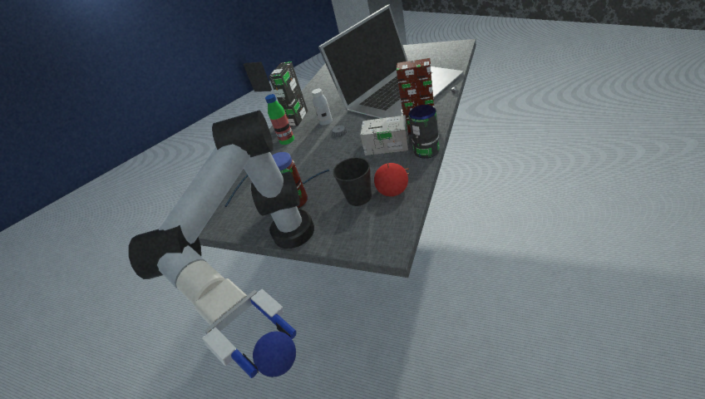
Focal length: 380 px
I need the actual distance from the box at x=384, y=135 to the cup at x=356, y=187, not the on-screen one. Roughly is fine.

0.2 m

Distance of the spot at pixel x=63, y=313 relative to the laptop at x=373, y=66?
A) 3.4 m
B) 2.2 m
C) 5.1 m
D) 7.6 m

B) 2.2 m

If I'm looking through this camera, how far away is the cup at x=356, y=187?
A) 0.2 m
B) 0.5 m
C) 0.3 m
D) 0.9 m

D) 0.9 m

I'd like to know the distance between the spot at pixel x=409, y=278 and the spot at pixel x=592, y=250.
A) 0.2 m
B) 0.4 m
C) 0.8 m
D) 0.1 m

C) 0.8 m

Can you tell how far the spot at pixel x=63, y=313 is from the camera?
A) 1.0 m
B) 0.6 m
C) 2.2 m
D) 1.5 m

C) 2.2 m

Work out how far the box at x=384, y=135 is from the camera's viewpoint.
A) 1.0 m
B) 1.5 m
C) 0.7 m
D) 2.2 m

A) 1.0 m

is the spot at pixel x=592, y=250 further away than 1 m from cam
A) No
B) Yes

B) Yes

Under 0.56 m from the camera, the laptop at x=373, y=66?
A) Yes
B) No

B) No

